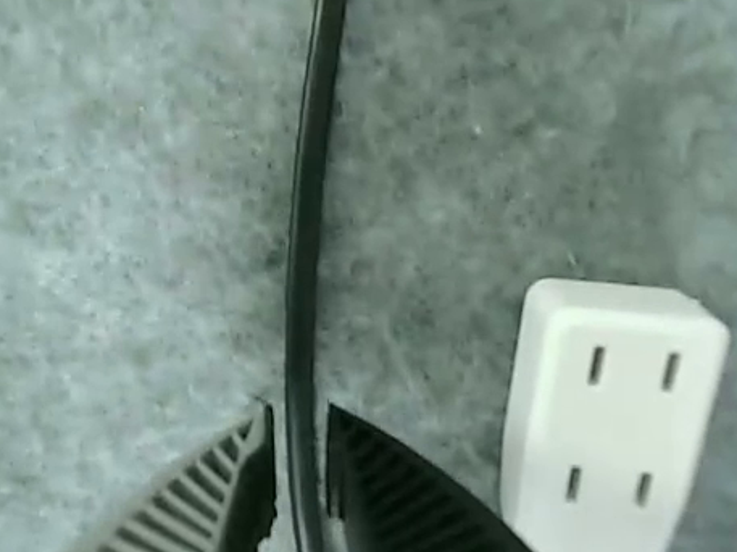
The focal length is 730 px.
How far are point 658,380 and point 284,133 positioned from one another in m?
0.077

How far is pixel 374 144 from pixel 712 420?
0.085 meters

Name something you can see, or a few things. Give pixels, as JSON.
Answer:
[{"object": "thin black cord", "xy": [303, 247]}]

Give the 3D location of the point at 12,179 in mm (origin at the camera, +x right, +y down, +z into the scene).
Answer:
(-66, -18, 135)

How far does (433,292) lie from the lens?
139mm

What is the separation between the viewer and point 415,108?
0.134m

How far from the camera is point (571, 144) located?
0.443 ft

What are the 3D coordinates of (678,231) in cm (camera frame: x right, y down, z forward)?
(5.8, -0.8, 13.8)

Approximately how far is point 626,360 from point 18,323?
0.111m

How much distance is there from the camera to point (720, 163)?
5.36 inches

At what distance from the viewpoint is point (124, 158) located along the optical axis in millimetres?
135

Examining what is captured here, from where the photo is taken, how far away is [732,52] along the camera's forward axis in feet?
0.438

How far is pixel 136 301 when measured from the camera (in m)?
0.138

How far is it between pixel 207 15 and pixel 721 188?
0.323 ft

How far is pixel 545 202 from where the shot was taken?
0.137 m
